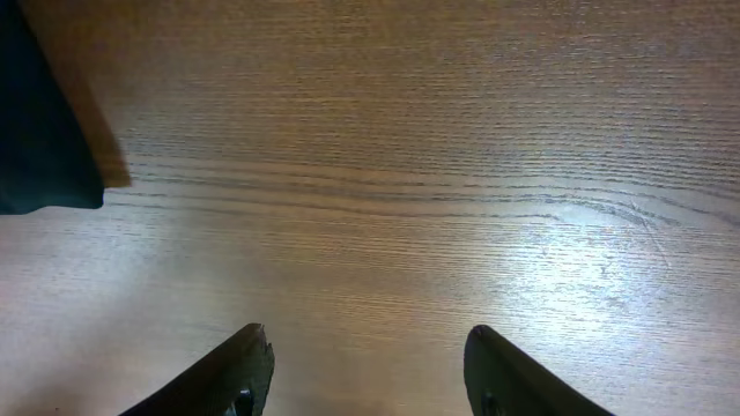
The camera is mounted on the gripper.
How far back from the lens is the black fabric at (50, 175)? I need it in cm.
23.7 centimeters
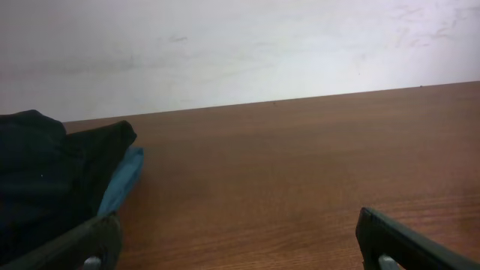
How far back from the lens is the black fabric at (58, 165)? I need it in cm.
20.2 centimeters
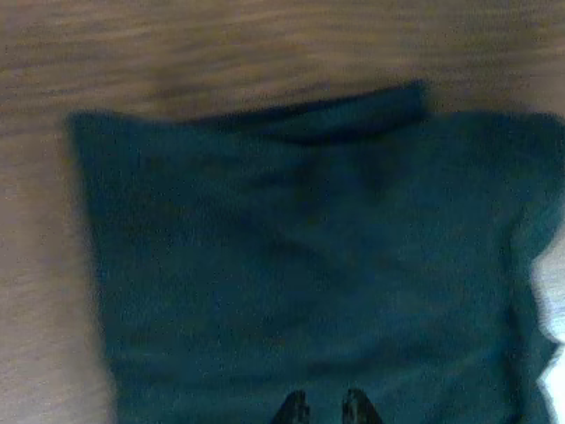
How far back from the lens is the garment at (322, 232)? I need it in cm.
20.6 centimeters
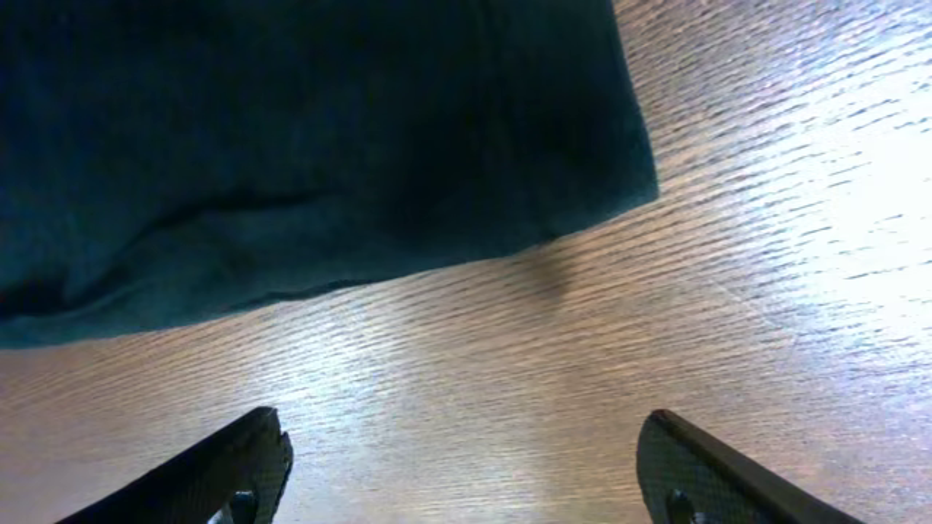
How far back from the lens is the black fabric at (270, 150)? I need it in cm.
10.8 centimeters
